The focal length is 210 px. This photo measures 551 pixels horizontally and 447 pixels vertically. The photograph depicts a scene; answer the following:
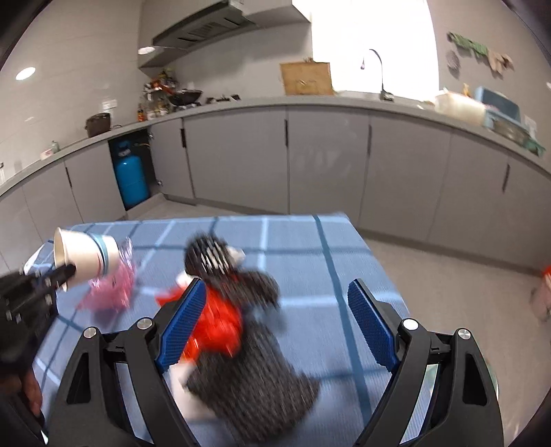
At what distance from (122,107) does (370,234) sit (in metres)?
2.535

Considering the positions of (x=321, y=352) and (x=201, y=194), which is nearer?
(x=321, y=352)

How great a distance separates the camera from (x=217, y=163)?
136.8cm

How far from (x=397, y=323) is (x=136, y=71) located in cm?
272.8

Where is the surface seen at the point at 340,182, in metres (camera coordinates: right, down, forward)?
(0.343, -0.233, 1.078)

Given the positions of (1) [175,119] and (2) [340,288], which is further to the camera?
(1) [175,119]

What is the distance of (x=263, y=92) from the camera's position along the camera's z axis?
1515 mm

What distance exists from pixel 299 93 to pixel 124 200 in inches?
66.83

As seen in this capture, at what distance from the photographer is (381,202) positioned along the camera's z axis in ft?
3.361

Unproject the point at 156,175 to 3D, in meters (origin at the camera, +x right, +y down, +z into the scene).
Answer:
(-1.121, -0.480, 1.732)

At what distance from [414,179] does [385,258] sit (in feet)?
1.474

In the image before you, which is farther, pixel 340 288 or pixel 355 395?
pixel 340 288

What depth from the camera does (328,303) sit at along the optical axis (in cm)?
25.5

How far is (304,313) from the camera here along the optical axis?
24.6 cm

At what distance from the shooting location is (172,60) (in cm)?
161.7

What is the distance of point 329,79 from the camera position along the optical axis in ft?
3.716

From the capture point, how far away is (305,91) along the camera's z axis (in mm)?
1254

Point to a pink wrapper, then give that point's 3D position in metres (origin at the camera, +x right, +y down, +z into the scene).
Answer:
[110, 289], at (-0.245, 0.094, 0.234)

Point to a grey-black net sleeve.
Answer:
(255, 371)
